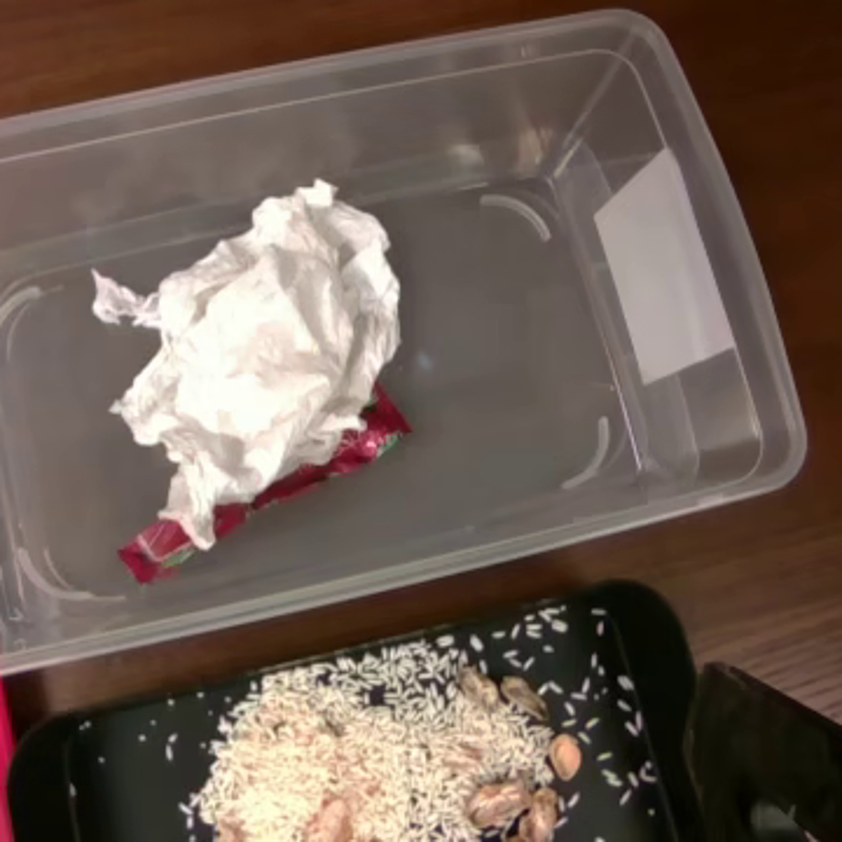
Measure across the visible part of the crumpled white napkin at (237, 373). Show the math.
Physical size ≈ 13.2 cm
Edge pixels: (125, 421), (399, 304)
Size in pixels = √((399 − 125)² + (421 − 304)²) = 298 px
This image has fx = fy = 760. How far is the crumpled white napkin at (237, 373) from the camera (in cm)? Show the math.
Distance = focal length × physical size ÷ size in pixels = 760 × 13.2 ÷ 298 = 33.7 cm
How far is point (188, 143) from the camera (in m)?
0.295
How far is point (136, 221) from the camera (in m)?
0.348
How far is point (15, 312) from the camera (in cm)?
35.4
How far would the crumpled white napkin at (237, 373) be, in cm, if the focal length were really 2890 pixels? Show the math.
Distance = focal length × physical size ÷ size in pixels = 2890 × 13.2 ÷ 298 = 128.0 cm
